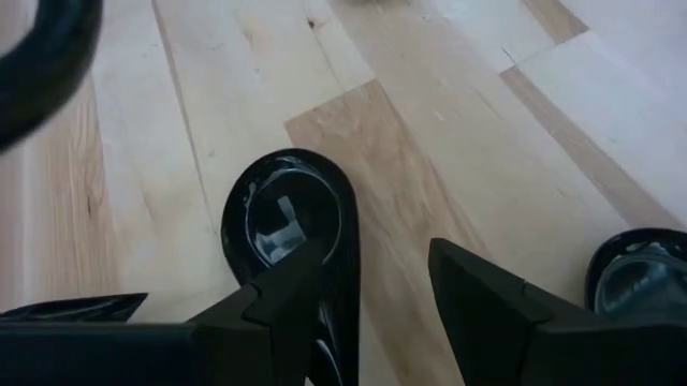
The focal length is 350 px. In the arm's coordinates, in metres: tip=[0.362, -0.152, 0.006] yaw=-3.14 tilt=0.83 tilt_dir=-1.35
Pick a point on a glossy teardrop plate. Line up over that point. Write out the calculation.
Glossy teardrop plate: at (286, 213)
Where the gripper would land: (385, 269)
Error right in the picture: about -0.034 m
Error up in the picture: about 0.020 m
Picture right, in the arm's axes = (cos(yaw), sin(yaw)) = (cos(-3.14), sin(-3.14)) = (-1.000, -0.002)
Picture up, in the arm's axes = (-sin(yaw), cos(yaw)) = (0.002, -1.000)
Move = error right * picture right + error up * picture up = -0.034 * (-1.000, -0.002) + 0.020 * (0.002, -1.000) = (0.034, -0.020) m
Target = tip + move = (0.362, -0.152) + (0.034, -0.020) = (0.396, -0.172) m
Distance to move = sqrt(0.034^2 + (-0.020)^2) = 0.039 m
Lined up before the move (within 0.02 m)? 0.039 >= 0.02, so no
